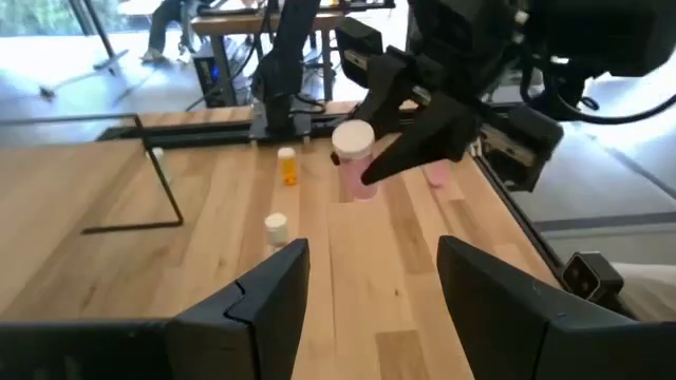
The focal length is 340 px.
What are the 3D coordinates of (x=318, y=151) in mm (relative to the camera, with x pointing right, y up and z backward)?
(-46, 83, -684)

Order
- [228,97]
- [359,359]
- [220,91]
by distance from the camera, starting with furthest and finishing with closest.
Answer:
[220,91], [228,97], [359,359]

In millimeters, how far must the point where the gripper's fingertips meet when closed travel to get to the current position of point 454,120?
146

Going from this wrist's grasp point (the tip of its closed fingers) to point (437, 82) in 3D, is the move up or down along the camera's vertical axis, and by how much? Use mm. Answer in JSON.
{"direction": "up", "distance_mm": 98}

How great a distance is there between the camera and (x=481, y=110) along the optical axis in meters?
0.23

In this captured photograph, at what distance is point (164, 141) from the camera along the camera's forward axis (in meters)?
0.71

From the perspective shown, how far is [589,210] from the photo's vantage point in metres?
1.79

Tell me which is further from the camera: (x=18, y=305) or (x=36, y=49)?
(x=36, y=49)

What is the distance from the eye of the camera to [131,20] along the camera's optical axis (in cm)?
375.4

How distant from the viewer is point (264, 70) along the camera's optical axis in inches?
24.65

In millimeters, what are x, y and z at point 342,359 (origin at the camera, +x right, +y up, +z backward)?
(1, -172, -353)

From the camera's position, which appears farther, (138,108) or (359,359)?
(138,108)

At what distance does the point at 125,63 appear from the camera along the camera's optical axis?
148.99 inches

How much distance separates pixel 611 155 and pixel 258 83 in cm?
246.3

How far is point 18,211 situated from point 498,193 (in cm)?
61.5

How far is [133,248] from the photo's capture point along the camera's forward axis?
48.6cm

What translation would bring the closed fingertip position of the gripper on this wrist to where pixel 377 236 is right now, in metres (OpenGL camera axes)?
(0.041, -0.043, -0.381)

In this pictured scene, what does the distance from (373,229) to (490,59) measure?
0.32 m

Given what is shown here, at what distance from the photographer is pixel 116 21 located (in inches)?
147.39

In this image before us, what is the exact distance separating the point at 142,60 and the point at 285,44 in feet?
13.27

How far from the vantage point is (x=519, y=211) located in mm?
520

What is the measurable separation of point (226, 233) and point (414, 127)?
14.35 inches

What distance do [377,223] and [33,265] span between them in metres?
0.39

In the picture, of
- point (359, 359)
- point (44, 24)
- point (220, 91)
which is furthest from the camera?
point (44, 24)

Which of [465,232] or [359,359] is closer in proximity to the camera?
[359,359]

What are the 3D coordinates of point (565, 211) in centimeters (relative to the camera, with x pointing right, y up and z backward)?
(118.1, -9.7, -178.8)

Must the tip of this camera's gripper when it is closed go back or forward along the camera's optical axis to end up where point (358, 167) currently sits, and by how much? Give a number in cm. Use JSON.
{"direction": "forward", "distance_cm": 11.6}
